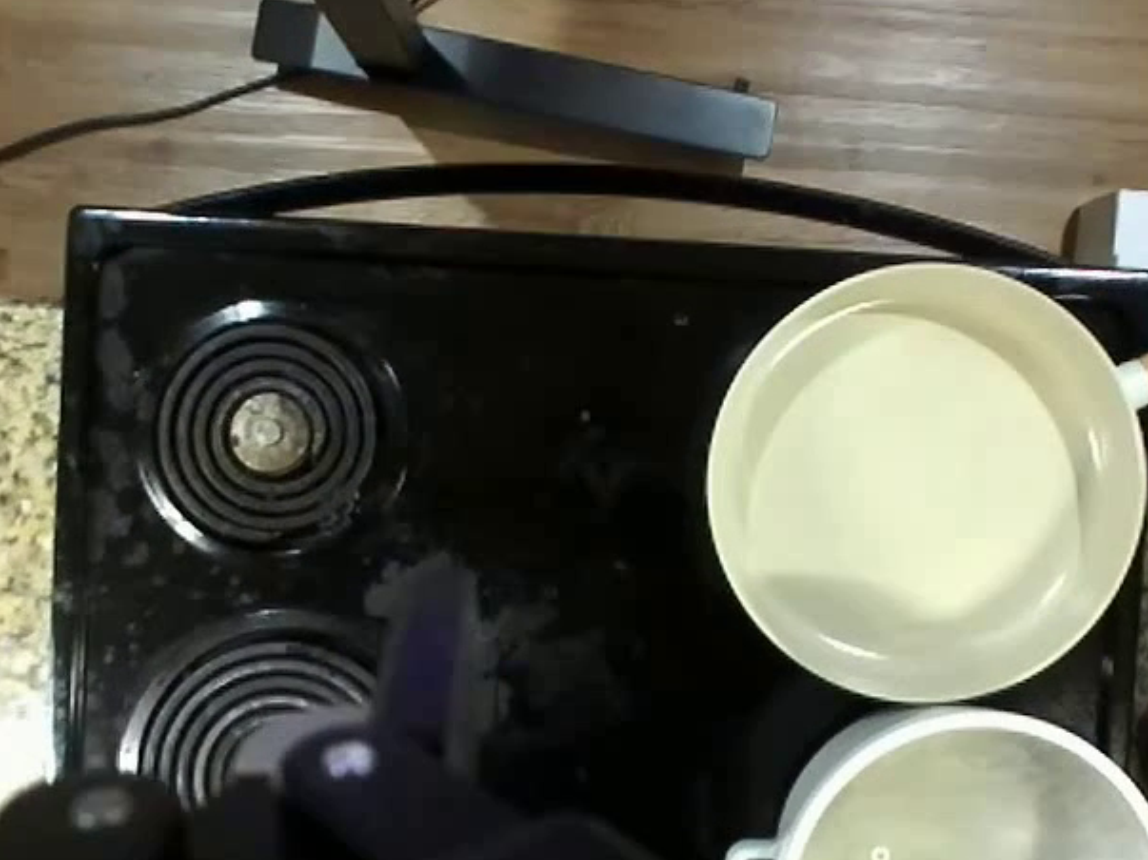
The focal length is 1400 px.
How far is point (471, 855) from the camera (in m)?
0.10
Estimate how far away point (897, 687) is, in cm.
92.5
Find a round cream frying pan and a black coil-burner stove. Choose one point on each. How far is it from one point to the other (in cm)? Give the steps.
Round cream frying pan: pixel (922, 474), depth ≈ 96.2 cm
Black coil-burner stove: pixel (553, 360), depth ≈ 96.5 cm
Offset in the image plane ≈ 26.6 cm
Depth offset = 96.5 − 96.2 = 0.3 cm
Total distance = √(offset in the image plane² + depth offset²) = √(26.6² + 0.3²) = 26.6 cm
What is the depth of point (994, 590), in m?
0.96
